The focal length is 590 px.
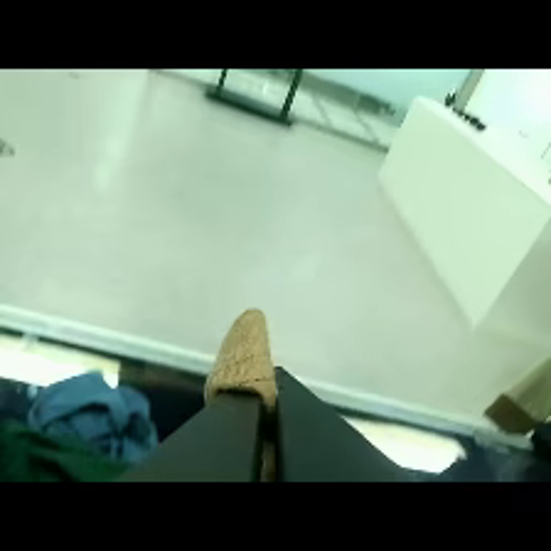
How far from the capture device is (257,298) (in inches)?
57.70

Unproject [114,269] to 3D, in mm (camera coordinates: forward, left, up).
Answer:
(1361, 328, 37)

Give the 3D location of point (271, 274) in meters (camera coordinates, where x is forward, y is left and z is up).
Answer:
(1.607, -0.040, 0.030)

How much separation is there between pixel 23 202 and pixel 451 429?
45.04 inches

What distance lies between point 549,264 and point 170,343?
110.9cm

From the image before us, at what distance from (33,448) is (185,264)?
0.717 metres

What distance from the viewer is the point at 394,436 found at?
3.943ft

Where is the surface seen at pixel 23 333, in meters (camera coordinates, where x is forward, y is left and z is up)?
(1.095, 0.433, -0.089)

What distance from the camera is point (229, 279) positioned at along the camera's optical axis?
150.5 centimetres

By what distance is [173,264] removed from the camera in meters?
1.471

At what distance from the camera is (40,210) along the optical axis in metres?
1.469

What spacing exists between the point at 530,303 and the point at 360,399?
0.783 meters

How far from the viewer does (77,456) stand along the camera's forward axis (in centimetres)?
86.3

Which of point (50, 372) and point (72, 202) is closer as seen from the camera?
point (50, 372)

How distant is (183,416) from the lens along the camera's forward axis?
3.438ft

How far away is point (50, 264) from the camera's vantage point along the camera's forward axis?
4.217 feet

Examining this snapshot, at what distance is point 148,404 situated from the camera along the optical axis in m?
1.042

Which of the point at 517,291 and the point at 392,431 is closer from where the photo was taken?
the point at 392,431

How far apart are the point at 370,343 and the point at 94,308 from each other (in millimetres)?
671

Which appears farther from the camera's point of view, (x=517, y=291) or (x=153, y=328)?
(x=517, y=291)

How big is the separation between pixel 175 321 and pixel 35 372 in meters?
0.334
